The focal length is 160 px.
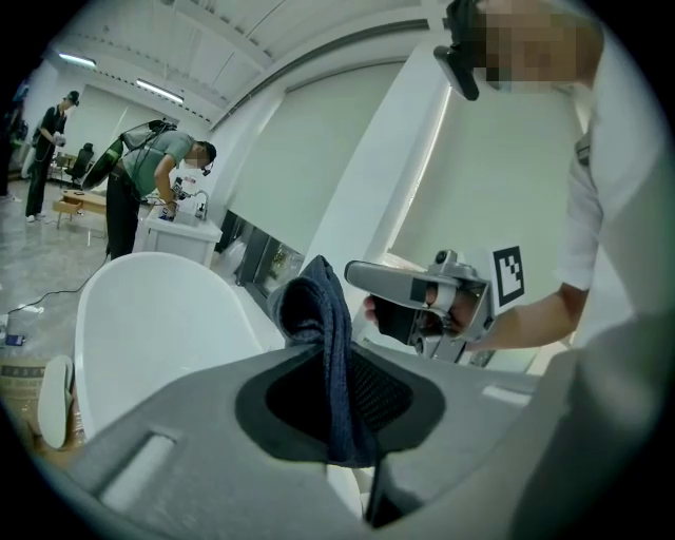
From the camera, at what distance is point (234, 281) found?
122.5 cm

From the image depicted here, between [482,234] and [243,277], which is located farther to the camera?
[243,277]

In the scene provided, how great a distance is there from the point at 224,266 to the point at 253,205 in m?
0.674

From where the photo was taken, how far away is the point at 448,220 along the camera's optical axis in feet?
1.531

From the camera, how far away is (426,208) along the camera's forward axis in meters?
0.508

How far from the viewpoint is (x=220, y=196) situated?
1.395m

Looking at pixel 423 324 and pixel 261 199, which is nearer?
pixel 423 324

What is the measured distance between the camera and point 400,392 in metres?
0.056

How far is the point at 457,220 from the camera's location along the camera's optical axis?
45.2 cm

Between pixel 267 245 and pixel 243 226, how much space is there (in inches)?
18.91

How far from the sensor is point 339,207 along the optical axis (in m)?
0.519

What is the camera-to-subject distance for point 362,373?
0.269ft

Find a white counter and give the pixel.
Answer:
(178, 234)

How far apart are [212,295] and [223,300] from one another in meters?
0.069

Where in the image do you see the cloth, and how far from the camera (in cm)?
[328,347], 9.3 cm

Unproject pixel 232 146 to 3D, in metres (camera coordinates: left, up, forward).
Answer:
(1.135, 1.316, 1.268)

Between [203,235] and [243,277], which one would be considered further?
[243,277]

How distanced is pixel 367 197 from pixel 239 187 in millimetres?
1477

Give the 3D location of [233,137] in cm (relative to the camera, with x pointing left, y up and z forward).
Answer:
(113.9, 142.6, 125.0)

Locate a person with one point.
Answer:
[149,180]
